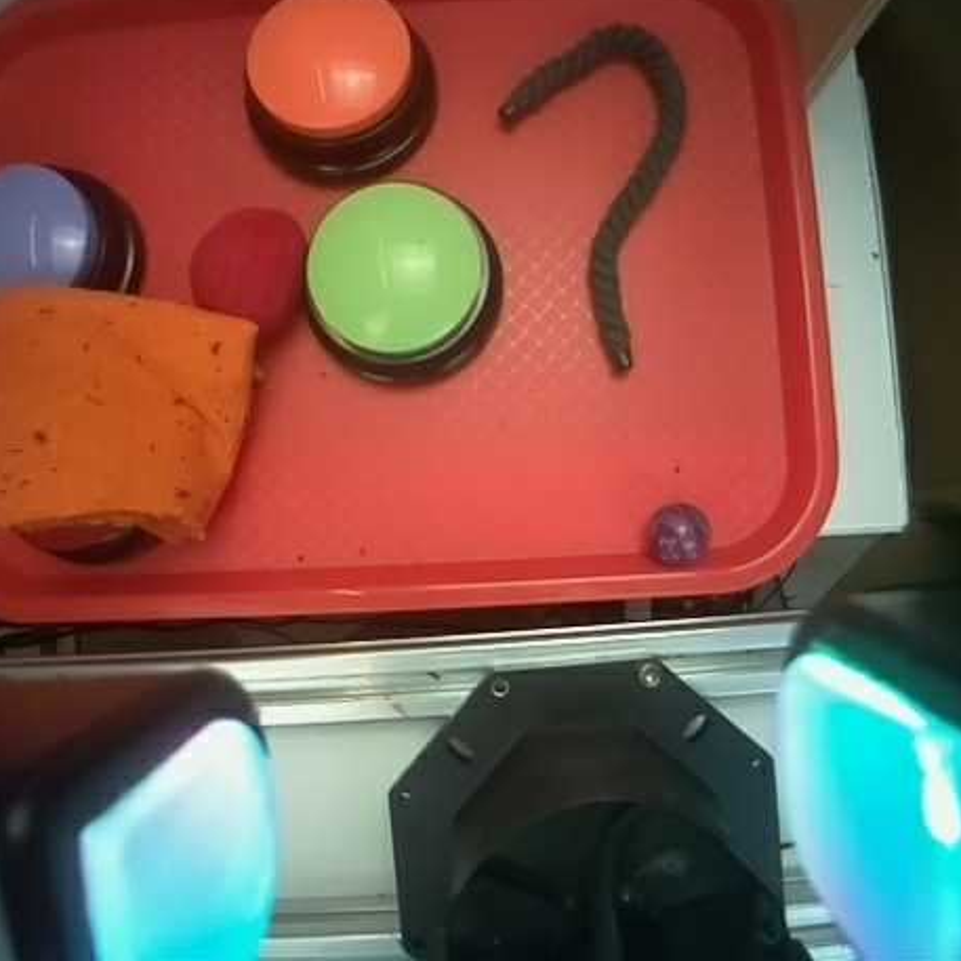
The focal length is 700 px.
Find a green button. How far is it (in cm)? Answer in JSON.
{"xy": [398, 274], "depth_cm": 28.5}
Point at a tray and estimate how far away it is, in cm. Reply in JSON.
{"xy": [751, 373], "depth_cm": 31.6}
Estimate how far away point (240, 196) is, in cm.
31.6
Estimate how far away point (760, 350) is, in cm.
31.8
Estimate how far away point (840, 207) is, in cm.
32.6
